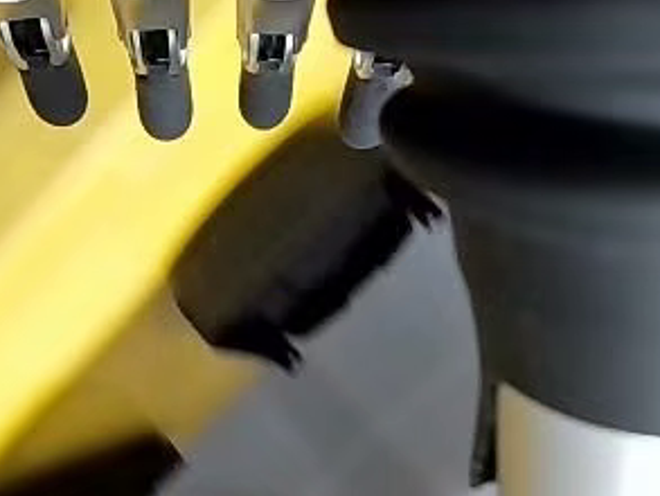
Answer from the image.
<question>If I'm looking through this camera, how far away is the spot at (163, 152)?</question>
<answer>Its depth is about 25.3 cm.</answer>
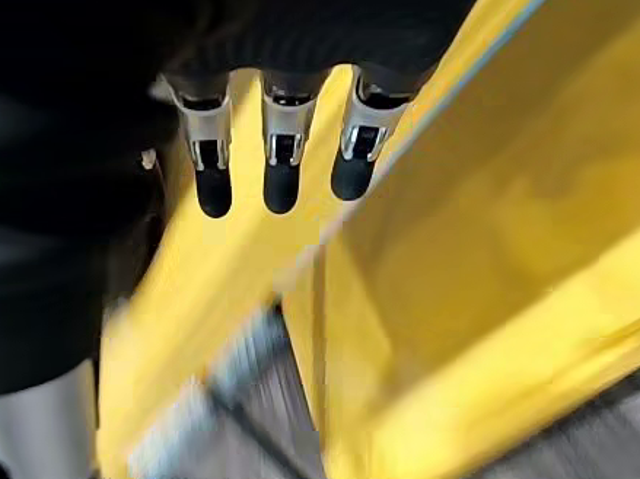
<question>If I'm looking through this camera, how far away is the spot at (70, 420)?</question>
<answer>Its depth is about 6.9 cm.</answer>
